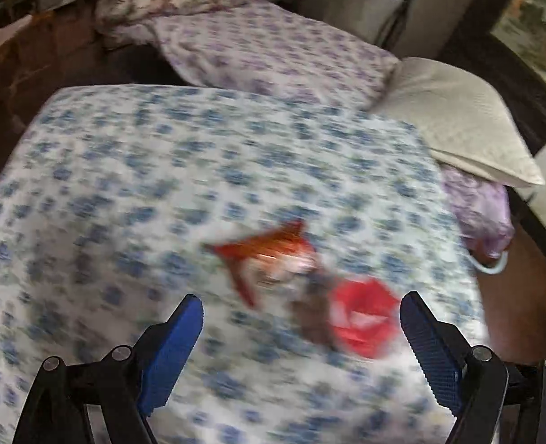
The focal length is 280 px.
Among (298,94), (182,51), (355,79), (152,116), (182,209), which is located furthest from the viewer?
(355,79)

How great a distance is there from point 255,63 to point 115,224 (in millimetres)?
582

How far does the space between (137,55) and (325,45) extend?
40.28 inches

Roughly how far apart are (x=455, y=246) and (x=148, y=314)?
10.79 inches

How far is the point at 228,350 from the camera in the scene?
15.5 centimetres

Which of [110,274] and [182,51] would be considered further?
[182,51]

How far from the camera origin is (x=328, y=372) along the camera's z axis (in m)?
0.157

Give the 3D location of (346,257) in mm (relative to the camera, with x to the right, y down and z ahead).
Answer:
(56, 27, 206)

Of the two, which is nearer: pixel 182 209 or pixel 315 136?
pixel 182 209

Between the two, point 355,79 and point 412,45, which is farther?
point 412,45

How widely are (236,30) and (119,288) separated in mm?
1008

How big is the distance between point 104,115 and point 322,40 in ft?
3.179

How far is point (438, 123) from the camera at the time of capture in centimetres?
44.9

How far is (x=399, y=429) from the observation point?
13.7 cm

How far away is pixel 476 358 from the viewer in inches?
2.30

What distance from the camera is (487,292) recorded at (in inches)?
32.67

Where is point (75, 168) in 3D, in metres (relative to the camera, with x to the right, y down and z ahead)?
(-0.179, -0.047, 0.199)

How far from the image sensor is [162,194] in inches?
8.02

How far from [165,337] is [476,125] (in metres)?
0.600

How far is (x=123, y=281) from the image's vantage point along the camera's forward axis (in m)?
0.163

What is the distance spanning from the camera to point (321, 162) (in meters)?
0.255

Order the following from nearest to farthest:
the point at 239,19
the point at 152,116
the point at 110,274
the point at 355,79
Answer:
the point at 110,274 → the point at 152,116 → the point at 355,79 → the point at 239,19

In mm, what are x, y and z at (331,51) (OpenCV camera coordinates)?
(199, -626, 861)
